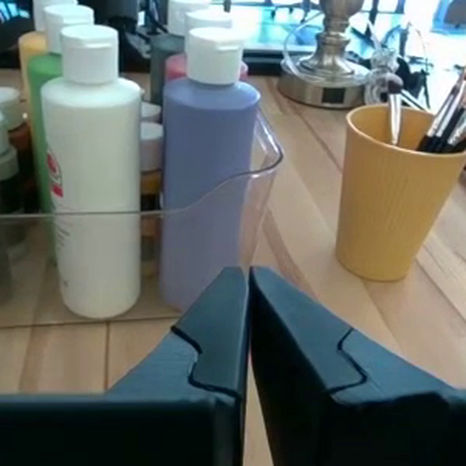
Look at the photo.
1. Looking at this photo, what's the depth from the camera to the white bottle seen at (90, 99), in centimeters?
22.9cm.
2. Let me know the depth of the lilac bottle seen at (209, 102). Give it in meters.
0.242m.
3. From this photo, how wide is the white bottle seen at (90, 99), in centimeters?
4.4cm.
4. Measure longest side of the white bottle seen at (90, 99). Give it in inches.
6.4in.
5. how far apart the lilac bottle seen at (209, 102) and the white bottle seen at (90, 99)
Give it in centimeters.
5.6cm.
